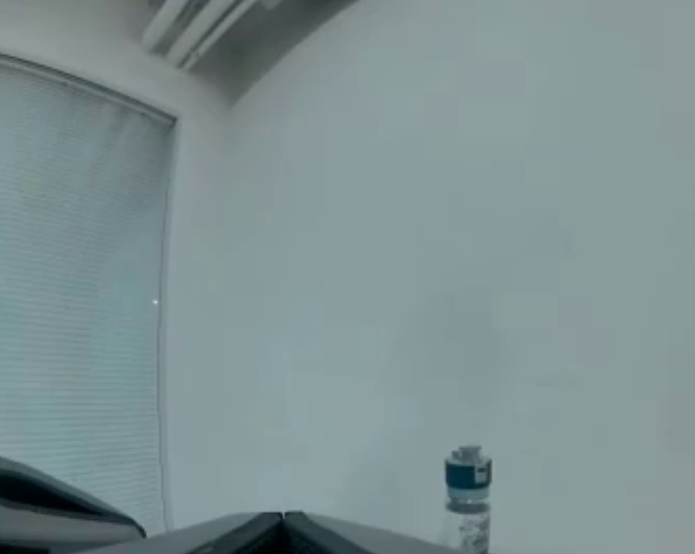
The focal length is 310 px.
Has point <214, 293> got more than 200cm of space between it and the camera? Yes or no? no
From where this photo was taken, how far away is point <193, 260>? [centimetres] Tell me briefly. About 124.0cm.
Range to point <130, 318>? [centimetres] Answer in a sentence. It's roughly 99.7cm from the lens.
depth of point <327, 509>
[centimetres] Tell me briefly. 68.5cm from the camera.
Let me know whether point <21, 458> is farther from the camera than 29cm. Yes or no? yes
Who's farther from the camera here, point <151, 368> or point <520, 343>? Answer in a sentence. Point <151, 368> is further.
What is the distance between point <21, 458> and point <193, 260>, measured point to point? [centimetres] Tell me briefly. About 98.1cm, straight-line.
